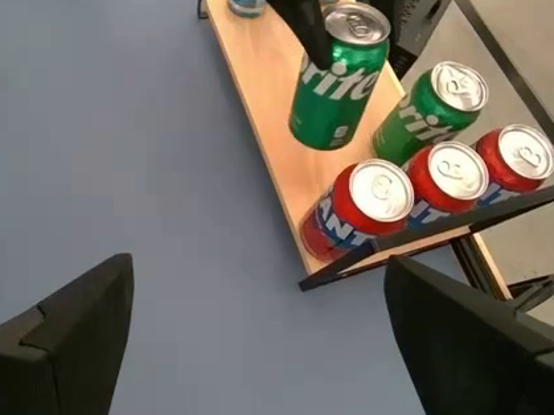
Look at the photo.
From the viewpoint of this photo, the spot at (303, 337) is 0.463 m away.
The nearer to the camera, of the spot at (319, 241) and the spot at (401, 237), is the spot at (401, 237).
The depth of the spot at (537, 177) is 0.400 m.
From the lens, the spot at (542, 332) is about 0.075 m away.
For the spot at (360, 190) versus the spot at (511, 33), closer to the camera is the spot at (360, 190).
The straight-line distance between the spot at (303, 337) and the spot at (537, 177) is 0.266 m.
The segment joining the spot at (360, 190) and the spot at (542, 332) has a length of 0.281 m.
